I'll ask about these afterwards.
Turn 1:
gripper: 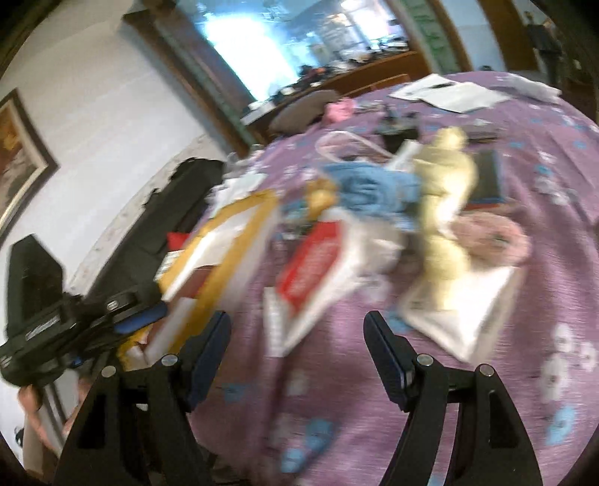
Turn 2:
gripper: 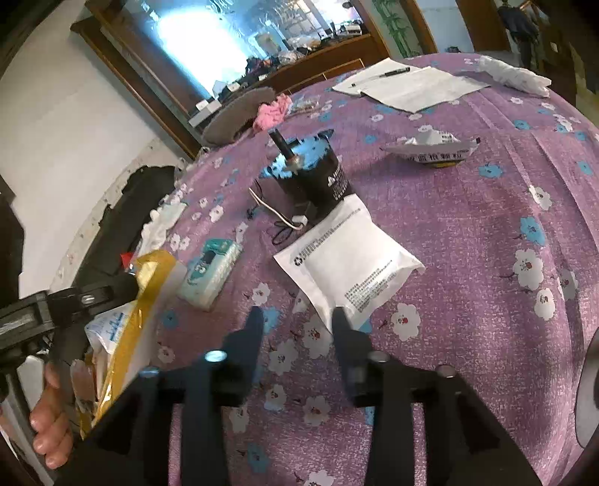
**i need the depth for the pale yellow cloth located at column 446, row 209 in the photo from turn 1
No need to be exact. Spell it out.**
twelve centimetres

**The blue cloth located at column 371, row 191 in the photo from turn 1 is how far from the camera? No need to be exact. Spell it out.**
thirteen centimetres

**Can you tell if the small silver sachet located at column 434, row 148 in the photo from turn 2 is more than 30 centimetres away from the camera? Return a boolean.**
false

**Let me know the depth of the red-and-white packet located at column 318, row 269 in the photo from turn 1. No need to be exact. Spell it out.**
fourteen centimetres

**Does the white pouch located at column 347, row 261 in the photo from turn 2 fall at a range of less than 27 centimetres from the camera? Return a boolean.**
true

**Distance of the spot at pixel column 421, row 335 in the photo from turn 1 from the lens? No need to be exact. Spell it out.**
twelve centimetres

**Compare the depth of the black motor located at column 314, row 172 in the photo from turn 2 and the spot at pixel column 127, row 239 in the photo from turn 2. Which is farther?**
the spot at pixel column 127, row 239 in the photo from turn 2

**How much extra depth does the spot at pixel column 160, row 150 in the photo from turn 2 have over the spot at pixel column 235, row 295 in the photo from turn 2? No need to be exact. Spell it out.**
one hundred twenty-five centimetres

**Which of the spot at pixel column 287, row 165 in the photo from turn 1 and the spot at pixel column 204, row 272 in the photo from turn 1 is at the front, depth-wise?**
the spot at pixel column 204, row 272 in the photo from turn 1

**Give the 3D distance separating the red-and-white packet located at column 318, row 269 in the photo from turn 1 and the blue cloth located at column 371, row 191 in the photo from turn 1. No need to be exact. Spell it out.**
six centimetres

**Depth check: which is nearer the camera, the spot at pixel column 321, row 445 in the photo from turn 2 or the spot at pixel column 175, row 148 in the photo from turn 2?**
the spot at pixel column 321, row 445 in the photo from turn 2

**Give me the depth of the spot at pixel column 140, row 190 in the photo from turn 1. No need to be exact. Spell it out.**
one hundred twenty-one centimetres

